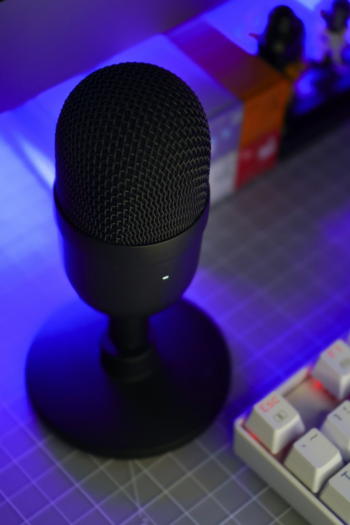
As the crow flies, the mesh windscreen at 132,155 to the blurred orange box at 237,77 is thirteen centimetres.
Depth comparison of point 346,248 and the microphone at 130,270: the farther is point 346,248.
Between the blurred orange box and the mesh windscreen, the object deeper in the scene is the blurred orange box.
